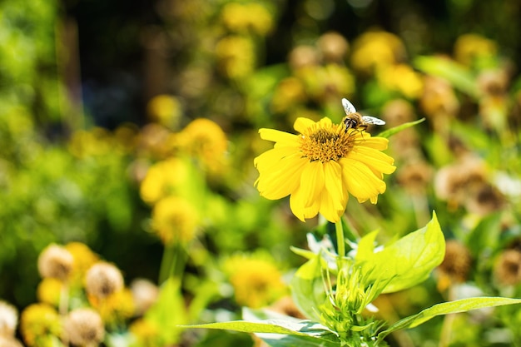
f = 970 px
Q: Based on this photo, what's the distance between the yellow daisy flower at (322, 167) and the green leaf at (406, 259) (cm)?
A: Approximately 5.2 cm.
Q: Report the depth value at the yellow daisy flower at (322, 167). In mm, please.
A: 377 mm, roughly.
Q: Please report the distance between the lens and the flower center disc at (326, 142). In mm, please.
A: Approximately 390 mm.
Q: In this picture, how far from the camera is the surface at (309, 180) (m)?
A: Its depth is about 0.377 m.
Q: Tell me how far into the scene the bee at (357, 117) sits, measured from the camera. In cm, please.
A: Maybe 40.3 cm.
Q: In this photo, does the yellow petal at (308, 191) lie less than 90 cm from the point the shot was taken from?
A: Yes.
